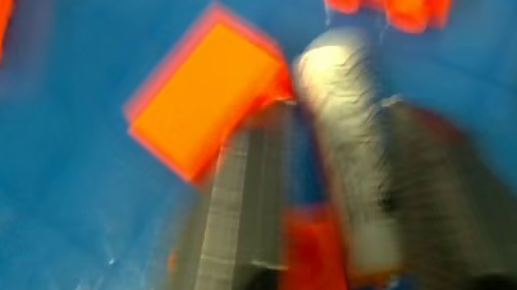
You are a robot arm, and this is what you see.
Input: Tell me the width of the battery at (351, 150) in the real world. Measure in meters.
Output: 0.013m
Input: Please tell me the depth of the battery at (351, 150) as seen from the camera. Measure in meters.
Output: 0.101m
